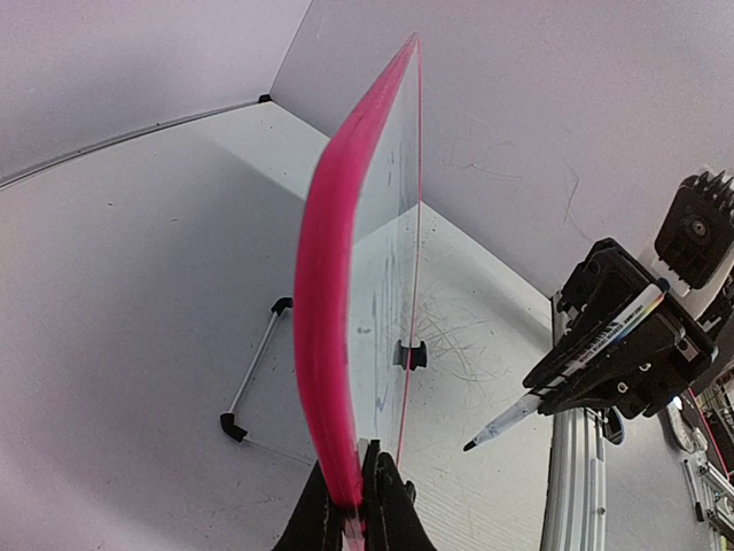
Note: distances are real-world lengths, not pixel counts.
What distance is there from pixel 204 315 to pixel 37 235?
0.642ft

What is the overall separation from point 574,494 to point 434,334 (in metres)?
0.277

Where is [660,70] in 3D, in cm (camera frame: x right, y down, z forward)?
(51.9, -33.8, 46.9)

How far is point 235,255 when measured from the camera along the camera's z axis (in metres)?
0.414

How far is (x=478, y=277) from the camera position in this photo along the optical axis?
2.084ft

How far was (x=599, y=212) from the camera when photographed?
63.0 cm

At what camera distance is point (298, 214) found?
20.48 inches

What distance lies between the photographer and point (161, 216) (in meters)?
0.398

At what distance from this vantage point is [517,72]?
585 millimetres

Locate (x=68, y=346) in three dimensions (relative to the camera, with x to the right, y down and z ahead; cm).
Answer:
(-23.3, 6.3, 25.2)

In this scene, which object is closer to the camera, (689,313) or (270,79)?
(689,313)

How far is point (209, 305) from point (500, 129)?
0.570 metres

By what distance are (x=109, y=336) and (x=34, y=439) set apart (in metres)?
0.109

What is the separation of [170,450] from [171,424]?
0.071 feet

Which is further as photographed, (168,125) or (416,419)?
(168,125)

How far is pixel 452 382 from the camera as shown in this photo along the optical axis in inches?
17.08

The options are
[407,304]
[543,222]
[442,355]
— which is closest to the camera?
[442,355]

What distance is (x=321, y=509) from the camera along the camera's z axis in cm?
6.7

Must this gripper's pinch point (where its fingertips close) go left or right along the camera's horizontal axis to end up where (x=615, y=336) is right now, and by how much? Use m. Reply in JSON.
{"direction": "right", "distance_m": 0.125}

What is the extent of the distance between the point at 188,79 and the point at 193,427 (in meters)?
0.523

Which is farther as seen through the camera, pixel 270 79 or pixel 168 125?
pixel 270 79

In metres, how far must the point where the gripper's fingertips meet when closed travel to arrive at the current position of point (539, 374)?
0.110

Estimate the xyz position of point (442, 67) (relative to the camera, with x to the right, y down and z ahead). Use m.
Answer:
(0.153, -0.363, 0.632)

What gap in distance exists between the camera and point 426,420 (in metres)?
0.378

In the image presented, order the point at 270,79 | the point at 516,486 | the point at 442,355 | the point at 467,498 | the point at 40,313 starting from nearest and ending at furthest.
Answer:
the point at 40,313
the point at 467,498
the point at 516,486
the point at 442,355
the point at 270,79

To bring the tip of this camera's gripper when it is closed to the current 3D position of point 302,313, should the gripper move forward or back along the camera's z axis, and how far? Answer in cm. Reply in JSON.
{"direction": "back", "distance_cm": 4.7}

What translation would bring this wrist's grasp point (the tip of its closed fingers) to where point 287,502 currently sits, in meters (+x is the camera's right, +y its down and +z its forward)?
(-0.054, 0.127, 0.166)
